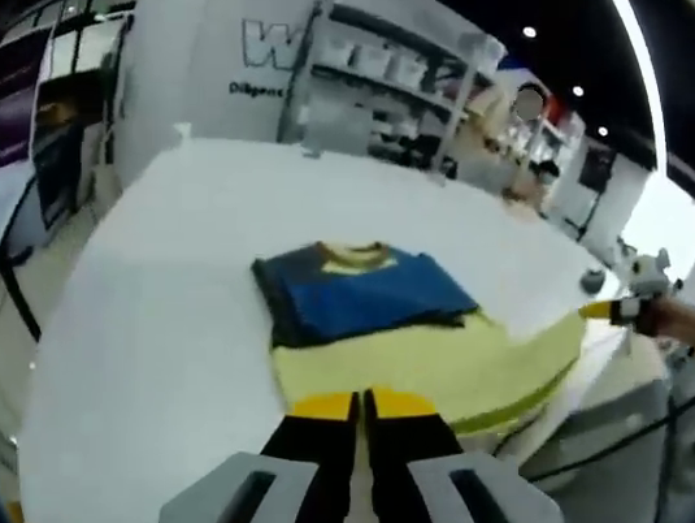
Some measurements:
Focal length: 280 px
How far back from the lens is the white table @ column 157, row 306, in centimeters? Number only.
27.1

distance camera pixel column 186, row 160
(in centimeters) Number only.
67.2

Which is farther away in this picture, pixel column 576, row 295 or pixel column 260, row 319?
pixel column 576, row 295

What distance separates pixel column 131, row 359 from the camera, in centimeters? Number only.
20.5

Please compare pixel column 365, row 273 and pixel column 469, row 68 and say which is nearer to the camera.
pixel column 365, row 273

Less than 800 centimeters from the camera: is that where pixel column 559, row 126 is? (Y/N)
Y.

